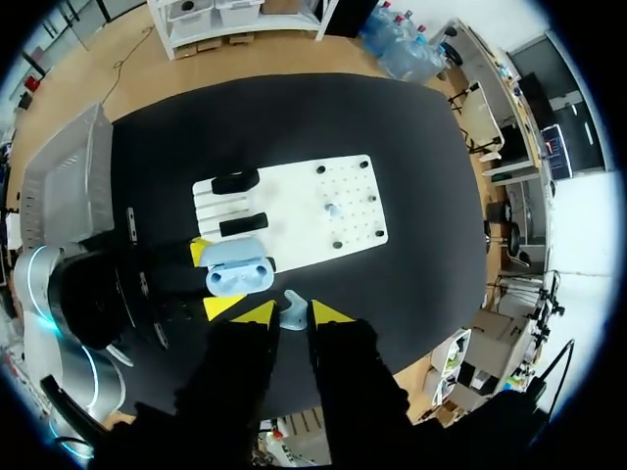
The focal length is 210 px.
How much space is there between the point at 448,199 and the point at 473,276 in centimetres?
24.4

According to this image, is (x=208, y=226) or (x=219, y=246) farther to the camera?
(x=208, y=226)

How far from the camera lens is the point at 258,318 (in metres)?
0.082

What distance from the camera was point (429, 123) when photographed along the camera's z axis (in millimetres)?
382

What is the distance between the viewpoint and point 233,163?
0.967 feet

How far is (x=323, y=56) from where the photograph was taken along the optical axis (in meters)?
1.123

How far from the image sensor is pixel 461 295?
399mm

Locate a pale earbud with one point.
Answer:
(292, 305)

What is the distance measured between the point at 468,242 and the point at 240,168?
54.9cm

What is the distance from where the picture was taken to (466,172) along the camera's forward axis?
16.12 inches

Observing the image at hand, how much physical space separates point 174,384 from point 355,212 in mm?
468

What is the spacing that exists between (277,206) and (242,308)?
0.166m

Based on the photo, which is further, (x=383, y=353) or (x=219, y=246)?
(x=383, y=353)

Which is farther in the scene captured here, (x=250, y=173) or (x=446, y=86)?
(x=446, y=86)

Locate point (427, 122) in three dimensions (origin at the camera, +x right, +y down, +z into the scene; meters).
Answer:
(0.303, -0.254, 0.381)

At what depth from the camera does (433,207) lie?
1.224ft

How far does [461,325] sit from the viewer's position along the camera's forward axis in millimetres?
405

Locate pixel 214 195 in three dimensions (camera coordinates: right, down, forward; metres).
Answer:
(-0.127, -0.049, 0.282)

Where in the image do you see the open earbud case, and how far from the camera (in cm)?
(238,276), 13.9 cm
